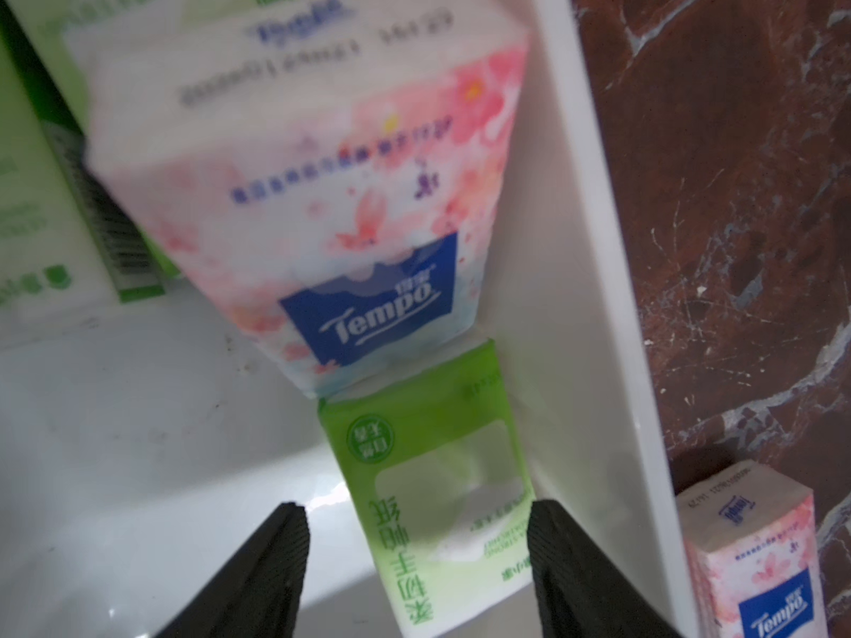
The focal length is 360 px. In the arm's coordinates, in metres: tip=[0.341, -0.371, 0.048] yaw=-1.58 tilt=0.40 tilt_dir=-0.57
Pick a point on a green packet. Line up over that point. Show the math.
Green packet: pixel (425, 442)
Spot straight below the gripper: (417, 515)
Offset right in the picture ≈ 0.002 m
Offset up in the picture ≈ 0.019 m
Picture right, in the arm's axes = (cos(yaw), sin(yaw)) = (cos(-1.58), sin(-1.58)) = (-0.009, -1.000)
Picture up, in the arm's axes = (-sin(yaw), cos(yaw)) = (1.000, -0.009)
Move = offset right × picture right + offset up × picture up = 0.002 × (-0.009, -1.000) + 0.019 × (1.000, -0.009) = (0.019, -0.002) m
New position = tip + move = (0.341, -0.371) + (0.019, -0.002) = (0.360, -0.373) m
Length of the move = √(0.019² + (-0.002)²) = 0.019 m
Lined up before the move (within 0.02 m)? 0.019 < 0.02, so yes
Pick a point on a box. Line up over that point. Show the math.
Box: pixel (744, 512)
Spot straight below the gripper: (417, 515)
Offset right in the picture ≈ 0.134 m
Offset up in the picture ≈ -0.029 m
Picture right, in the arm's axes = (cos(yaw), sin(yaw)) = (cos(-1.58), sin(-1.58)) = (-0.009, -1.000)
Picture up, in the arm's axes = (-sin(yaw), cos(yaw)) = (1.000, -0.009)
Move = offset right × picture right + offset up × picture up = 0.134 × (-0.009, -1.000) + (-0.029) × (1.000, -0.009) = (-0.030, -0.134) m
New position = tip + move = (0.341, -0.371) + (-0.030, -0.134) = (0.311, -0.505) m
Length of the move = √((-0.030)² + (-0.134)²) = 0.137 m
Lined up before the move (within 0.02 m)? 0.137 ≥ 0.02, so no
